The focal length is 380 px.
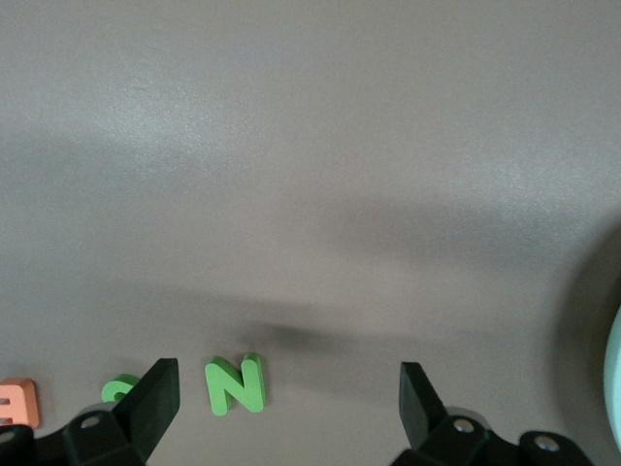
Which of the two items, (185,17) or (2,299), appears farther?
(2,299)

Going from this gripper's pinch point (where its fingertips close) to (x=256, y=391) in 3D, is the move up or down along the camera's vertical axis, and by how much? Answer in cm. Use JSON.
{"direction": "down", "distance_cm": 2.3}

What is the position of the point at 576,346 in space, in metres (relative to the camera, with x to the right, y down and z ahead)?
(0.145, 0.060, 0.205)

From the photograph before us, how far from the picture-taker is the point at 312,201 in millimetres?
198

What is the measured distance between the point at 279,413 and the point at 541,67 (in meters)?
0.23

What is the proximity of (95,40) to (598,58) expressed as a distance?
0.25 meters

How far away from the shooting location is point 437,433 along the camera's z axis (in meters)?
0.10

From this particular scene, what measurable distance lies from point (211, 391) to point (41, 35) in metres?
0.21

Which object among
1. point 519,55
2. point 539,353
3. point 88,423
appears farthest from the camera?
point 539,353

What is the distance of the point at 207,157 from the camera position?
197 mm

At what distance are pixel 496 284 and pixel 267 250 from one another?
0.12 metres

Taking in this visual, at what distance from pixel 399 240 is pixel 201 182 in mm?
109

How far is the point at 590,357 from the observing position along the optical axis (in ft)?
0.68

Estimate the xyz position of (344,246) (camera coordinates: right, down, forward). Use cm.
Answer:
(1.7, 0.5, 20.1)

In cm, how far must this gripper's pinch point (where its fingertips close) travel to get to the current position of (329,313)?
5.1

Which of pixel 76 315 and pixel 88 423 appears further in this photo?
pixel 76 315

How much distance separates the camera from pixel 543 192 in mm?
194

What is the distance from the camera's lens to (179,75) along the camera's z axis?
191 millimetres

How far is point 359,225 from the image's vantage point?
0.654 ft

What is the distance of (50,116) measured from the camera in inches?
7.72

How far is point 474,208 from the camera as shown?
19.6 centimetres

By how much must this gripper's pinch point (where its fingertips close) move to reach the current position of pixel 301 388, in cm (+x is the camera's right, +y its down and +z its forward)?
(0.3, 2.4, 5.0)

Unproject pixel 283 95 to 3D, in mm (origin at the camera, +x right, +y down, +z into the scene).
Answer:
(-15, -72, 191)

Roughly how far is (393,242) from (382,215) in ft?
0.05

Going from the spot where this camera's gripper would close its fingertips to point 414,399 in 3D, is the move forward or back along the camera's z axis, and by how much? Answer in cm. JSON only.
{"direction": "back", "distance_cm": 3.9}

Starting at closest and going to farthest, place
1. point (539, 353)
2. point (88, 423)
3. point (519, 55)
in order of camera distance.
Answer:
1. point (88, 423)
2. point (519, 55)
3. point (539, 353)

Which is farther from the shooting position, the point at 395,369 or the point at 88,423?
the point at 395,369
